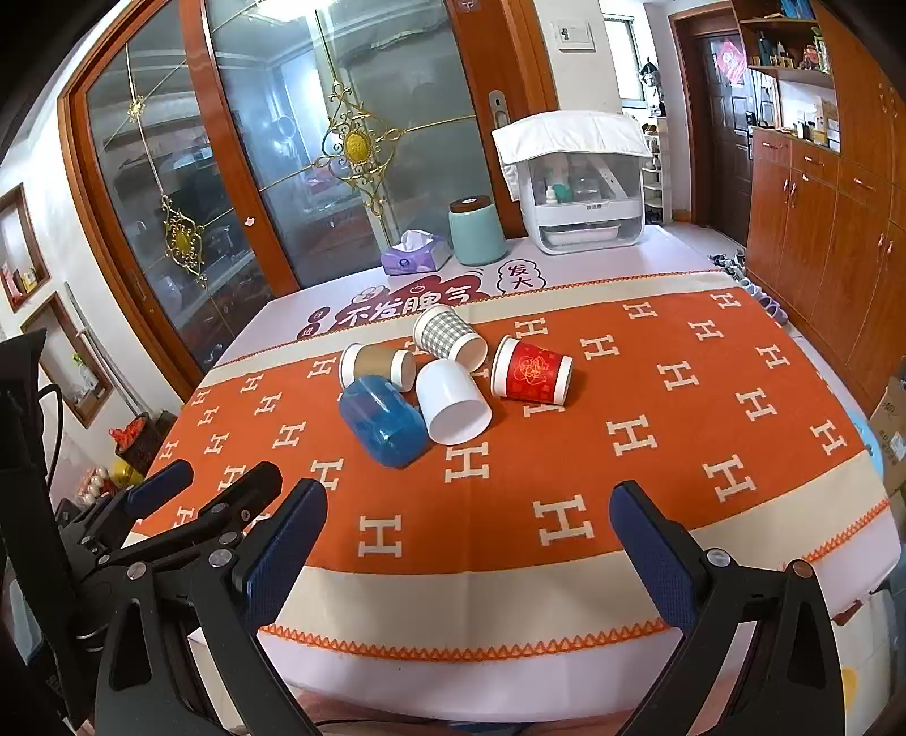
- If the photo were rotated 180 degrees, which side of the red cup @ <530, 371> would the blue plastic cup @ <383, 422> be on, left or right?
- Right.
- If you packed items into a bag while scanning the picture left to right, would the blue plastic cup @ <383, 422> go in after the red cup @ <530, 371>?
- No.
